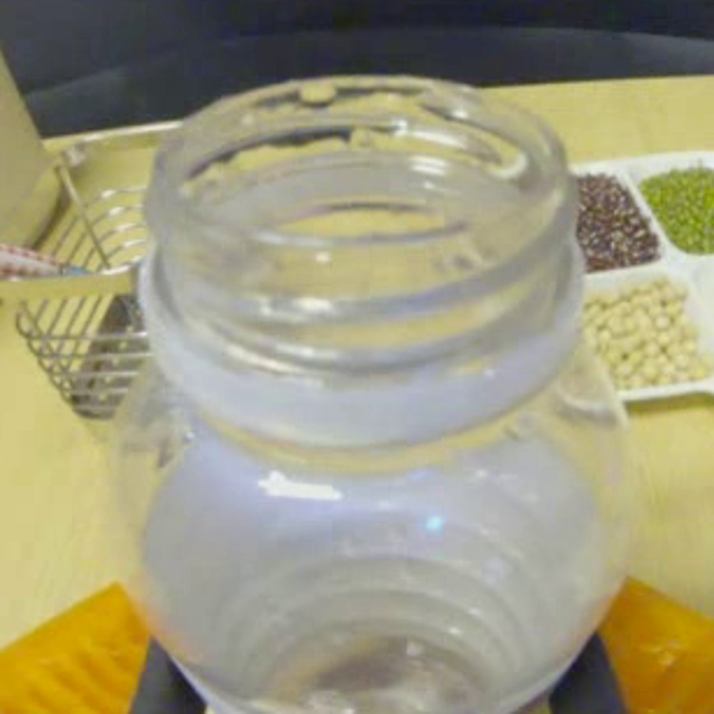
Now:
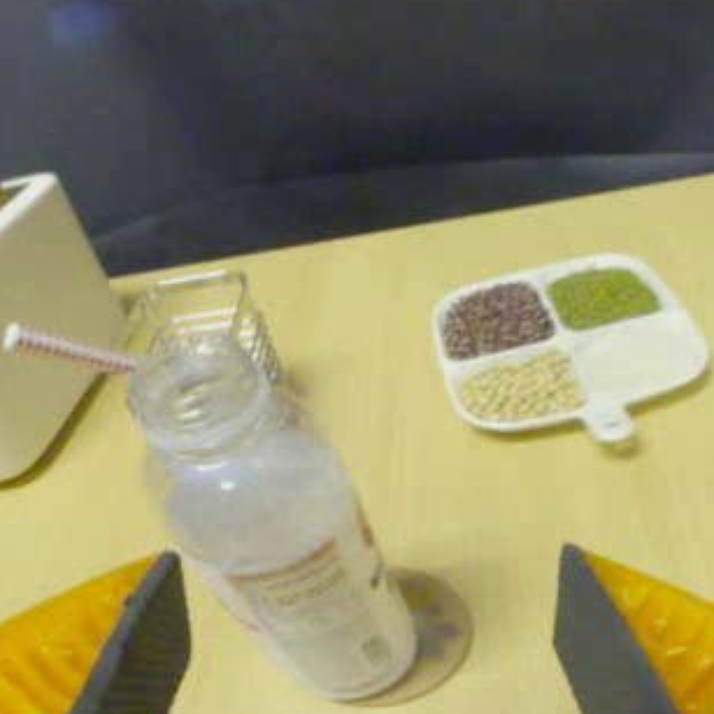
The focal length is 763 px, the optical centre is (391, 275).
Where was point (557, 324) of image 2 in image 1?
[662, 241]
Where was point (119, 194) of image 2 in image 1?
[79, 39]
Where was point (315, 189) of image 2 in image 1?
[314, 52]
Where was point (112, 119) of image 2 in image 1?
out of view
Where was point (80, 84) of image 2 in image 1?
out of view
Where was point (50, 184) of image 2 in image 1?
out of view
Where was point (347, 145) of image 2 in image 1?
out of view
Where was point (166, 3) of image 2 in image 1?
out of view
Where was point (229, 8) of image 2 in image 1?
out of view
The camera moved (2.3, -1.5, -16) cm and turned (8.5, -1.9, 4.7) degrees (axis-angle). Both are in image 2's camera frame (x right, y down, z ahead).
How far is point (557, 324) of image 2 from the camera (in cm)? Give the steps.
Match in image 1: (662, 241)
Lens distortion: too large to triangulate
Depth by eye ≈ 48.2 cm
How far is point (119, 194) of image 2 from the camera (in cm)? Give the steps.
Match in image 1: (79, 39)
Lens distortion: too large to triangulate
Depth by eye ≈ 87.7 cm
